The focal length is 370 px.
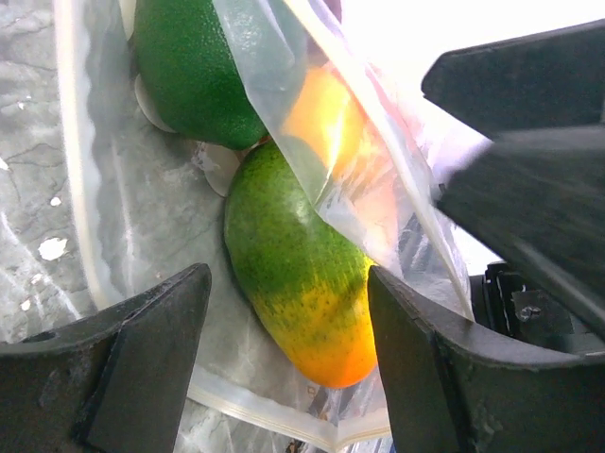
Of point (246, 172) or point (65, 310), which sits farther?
point (246, 172)

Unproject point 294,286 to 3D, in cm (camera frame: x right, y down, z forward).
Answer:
(-0.3, 2.3, 15.1)

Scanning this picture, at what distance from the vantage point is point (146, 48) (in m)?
0.132

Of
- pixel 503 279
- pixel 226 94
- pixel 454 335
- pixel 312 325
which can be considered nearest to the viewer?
pixel 454 335

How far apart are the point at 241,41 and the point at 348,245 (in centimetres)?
8.6

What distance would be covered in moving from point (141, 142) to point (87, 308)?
0.069 meters

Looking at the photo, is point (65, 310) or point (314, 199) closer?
point (65, 310)

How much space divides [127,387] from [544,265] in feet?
0.285

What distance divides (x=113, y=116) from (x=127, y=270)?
60mm

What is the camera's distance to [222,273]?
0.561 feet

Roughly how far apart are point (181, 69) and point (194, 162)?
0.167 ft

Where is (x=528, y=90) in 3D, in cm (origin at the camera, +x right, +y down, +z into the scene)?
(6.8, -4.2, 10.9)

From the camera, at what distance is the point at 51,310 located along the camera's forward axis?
0.111 m

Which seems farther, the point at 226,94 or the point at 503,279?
the point at 503,279

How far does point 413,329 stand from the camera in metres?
0.093

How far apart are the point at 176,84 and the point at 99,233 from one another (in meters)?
0.059

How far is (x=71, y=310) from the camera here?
0.378 feet

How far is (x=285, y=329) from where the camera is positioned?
161mm

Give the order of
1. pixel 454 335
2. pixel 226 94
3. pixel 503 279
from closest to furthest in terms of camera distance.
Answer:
1. pixel 454 335
2. pixel 226 94
3. pixel 503 279

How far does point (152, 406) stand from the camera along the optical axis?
0.098m

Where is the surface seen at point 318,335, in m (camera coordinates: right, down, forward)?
(0.007, 0.045, 0.155)

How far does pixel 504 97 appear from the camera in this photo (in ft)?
0.368

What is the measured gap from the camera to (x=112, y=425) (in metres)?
0.078
